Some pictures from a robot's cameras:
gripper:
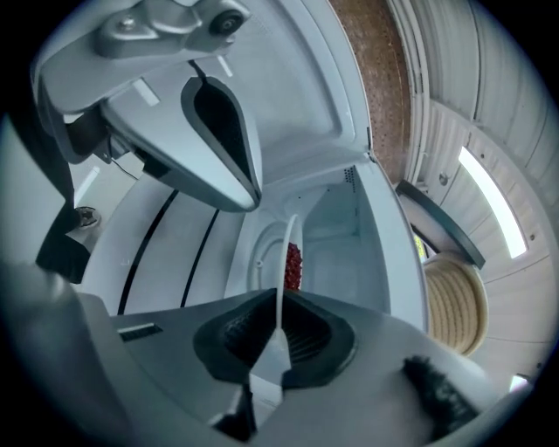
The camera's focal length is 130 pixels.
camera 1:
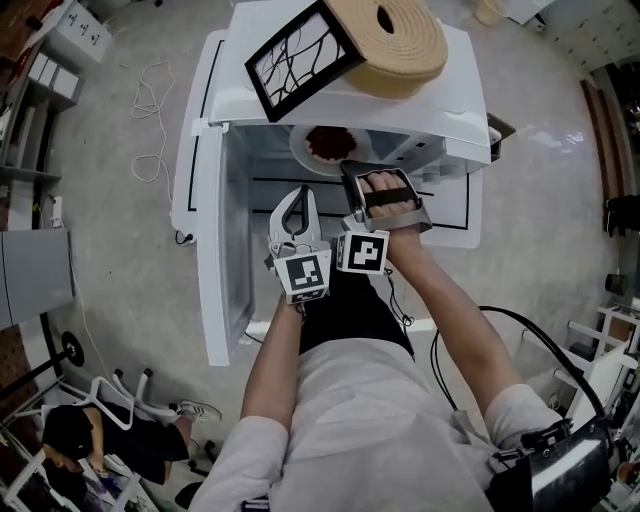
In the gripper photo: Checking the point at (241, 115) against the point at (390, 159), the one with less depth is the point at (241, 115).
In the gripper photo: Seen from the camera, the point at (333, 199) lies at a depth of 10.2 in.
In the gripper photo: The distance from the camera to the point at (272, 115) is 5.9 in.
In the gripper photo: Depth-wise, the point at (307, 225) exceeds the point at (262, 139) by 7.5 in.
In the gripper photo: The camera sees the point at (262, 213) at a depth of 9.9 in.
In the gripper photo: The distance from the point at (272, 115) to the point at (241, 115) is 4.2 in.
